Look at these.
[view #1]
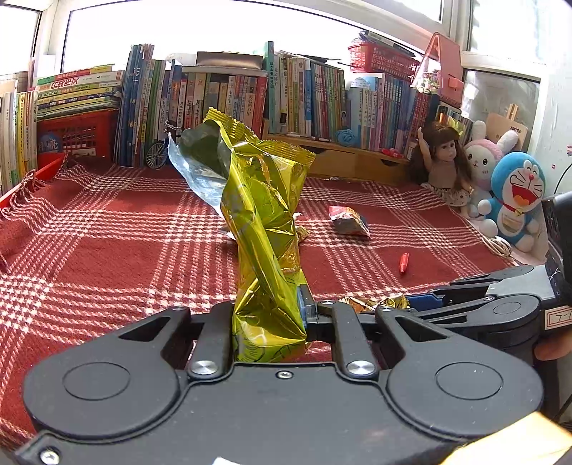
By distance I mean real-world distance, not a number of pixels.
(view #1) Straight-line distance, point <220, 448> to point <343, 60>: 33.3 inches.
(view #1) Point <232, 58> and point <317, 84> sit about 9.1 inches from each other.
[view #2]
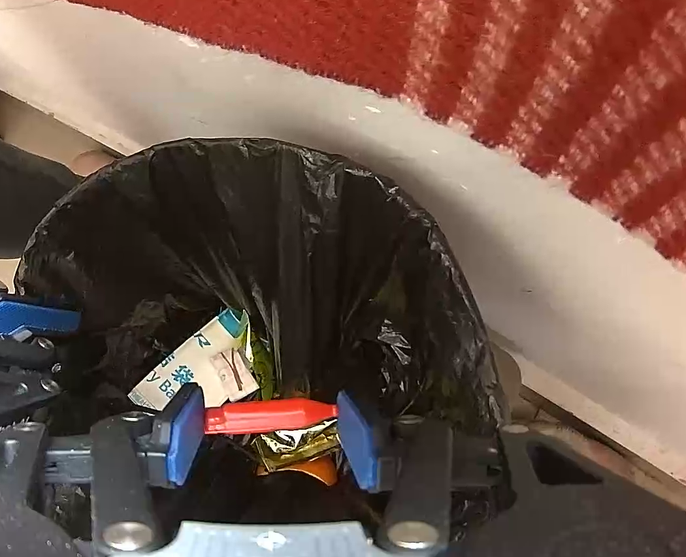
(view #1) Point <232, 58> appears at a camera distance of 21.2 inches.
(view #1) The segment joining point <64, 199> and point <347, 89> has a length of 27.6 inches.
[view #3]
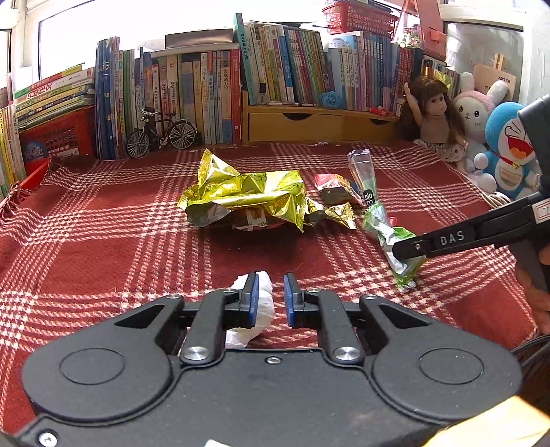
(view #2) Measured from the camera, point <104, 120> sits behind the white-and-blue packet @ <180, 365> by 5.4 inches.
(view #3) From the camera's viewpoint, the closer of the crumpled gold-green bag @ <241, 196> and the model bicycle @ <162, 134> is the crumpled gold-green bag.
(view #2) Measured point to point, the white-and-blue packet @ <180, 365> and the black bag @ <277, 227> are 7.0 inches apart.
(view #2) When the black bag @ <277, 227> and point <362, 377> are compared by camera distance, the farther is point <362, 377>.
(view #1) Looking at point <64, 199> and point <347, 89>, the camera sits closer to point <64, 199>.
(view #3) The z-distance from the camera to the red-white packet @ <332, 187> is 13.0 inches.
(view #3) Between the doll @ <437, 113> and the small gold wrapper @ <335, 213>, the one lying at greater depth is the doll.
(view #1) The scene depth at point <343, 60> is 26.4 inches.
